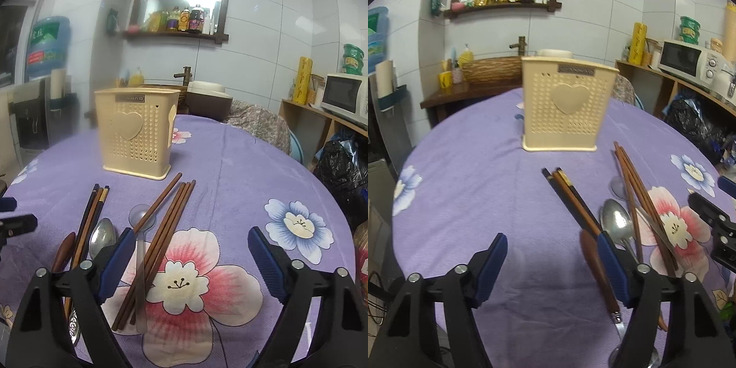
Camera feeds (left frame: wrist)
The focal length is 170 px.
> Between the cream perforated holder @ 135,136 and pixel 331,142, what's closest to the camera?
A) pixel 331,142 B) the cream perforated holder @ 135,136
B
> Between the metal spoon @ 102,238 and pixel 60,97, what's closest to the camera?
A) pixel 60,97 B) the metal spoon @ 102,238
B
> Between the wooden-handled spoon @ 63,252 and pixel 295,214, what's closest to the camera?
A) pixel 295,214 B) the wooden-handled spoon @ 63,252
B
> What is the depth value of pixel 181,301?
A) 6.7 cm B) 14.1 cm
B
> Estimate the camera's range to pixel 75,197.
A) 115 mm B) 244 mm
B
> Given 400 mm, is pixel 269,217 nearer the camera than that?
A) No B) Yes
B
